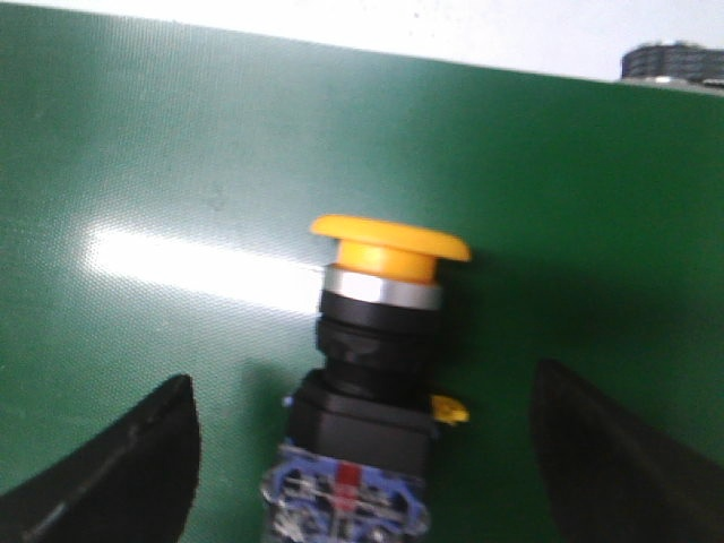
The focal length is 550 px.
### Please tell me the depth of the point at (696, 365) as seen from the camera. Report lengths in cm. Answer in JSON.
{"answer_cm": 13.8}

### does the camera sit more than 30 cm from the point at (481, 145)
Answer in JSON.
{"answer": false}

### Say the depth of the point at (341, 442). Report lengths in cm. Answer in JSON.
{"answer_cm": 10.7}

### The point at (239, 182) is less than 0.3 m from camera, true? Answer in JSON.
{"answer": true}

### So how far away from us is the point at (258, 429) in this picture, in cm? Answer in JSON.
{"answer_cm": 14.2}

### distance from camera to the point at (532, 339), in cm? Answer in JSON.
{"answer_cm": 14.0}

